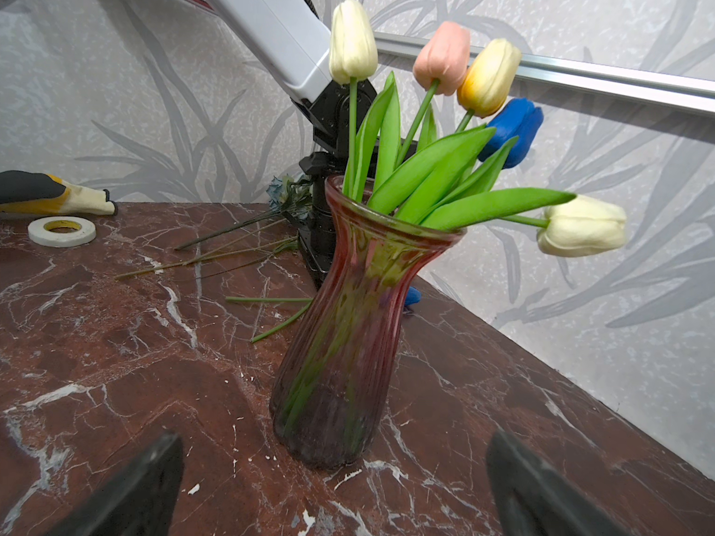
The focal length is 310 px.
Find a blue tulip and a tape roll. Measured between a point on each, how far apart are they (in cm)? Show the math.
Blue tulip: at (518, 119), depth: about 20.8 cm
Tape roll: at (41, 230), depth: about 42.5 cm
Offset in the image plane: about 52.1 cm
Depth offset = 42.5 - 20.8 = 21.7 cm
Total distance = sqrt(offset in the image plane^2 + depth offset^2) = sqrt(52.1^2 + 21.7^2) = 56.4 cm
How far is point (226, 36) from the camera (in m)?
0.638
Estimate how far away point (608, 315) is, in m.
0.493
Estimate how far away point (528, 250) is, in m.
0.563
